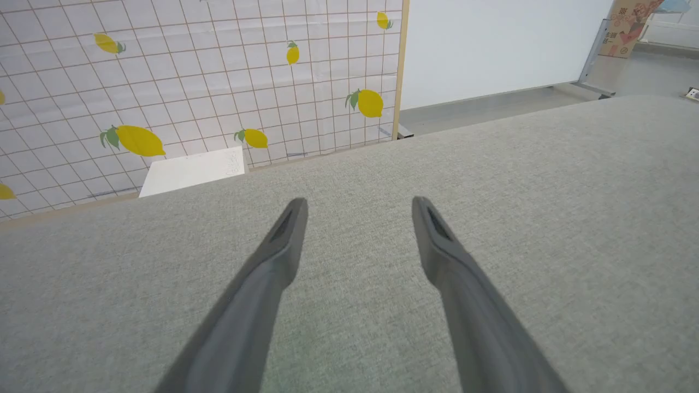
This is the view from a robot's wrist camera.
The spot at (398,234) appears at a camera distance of 17.9 cm.
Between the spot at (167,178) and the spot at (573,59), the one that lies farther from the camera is the spot at (573,59).
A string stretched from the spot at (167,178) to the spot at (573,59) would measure 172.4 cm.
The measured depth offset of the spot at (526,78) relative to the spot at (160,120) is 58.1 cm.
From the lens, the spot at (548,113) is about 36.0 cm away.
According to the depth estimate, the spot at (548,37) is 111.5 cm from the camera.
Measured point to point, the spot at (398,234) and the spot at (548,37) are 141.7 cm apart.
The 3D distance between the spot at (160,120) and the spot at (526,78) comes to 142.1 cm.
